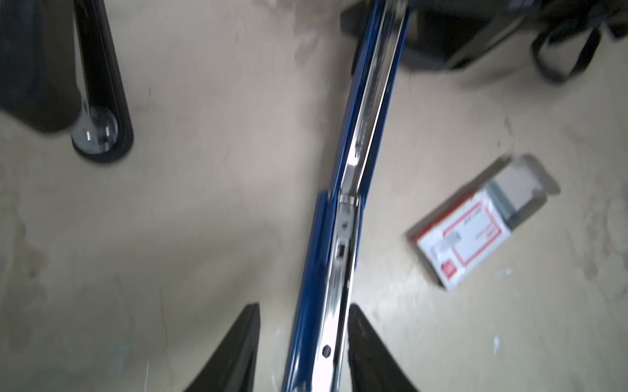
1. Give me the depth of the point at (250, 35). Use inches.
7.2 in
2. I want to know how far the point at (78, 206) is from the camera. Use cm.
15.4 cm
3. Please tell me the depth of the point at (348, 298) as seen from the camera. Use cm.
13.9 cm
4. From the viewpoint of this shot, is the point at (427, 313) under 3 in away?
Nope
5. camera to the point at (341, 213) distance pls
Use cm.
14.4 cm
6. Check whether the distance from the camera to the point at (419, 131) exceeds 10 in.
Nope
